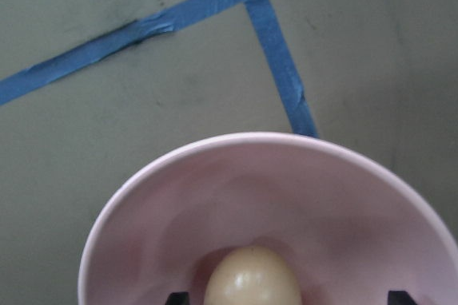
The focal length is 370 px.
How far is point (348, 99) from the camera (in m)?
0.158
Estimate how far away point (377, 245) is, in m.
0.152
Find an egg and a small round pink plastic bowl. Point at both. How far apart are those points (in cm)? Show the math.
Egg: pixel (252, 300), depth ≈ 14.9 cm
Small round pink plastic bowl: pixel (357, 236), depth ≈ 16.0 cm
Offset across the image ≈ 5.1 cm
Depth offset = 16.0 − 14.9 = 1.1 cm
Total distance = √(offset across the image² + depth offset²) = √(5.1² + 1.1²) = 5.2 cm
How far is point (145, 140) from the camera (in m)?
0.174
